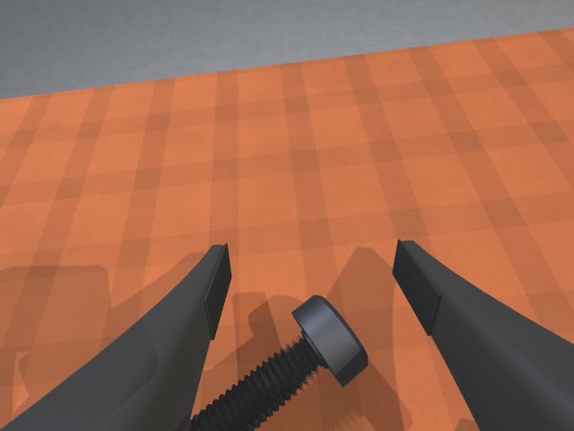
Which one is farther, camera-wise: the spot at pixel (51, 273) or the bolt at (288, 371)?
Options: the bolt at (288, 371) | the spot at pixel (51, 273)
the spot at pixel (51, 273)
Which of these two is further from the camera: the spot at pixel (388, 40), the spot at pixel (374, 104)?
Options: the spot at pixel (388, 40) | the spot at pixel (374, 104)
the spot at pixel (388, 40)
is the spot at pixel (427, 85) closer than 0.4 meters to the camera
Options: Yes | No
Yes
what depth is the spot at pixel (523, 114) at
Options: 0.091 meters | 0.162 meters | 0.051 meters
0.162 meters
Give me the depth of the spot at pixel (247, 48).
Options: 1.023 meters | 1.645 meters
1.645 meters
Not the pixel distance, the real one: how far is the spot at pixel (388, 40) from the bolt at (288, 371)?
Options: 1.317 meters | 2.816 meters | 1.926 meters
1.926 meters
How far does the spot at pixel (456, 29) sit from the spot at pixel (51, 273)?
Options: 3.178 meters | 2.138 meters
2.138 meters
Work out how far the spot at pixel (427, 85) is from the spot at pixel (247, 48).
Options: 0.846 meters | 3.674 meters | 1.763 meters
1.763 meters
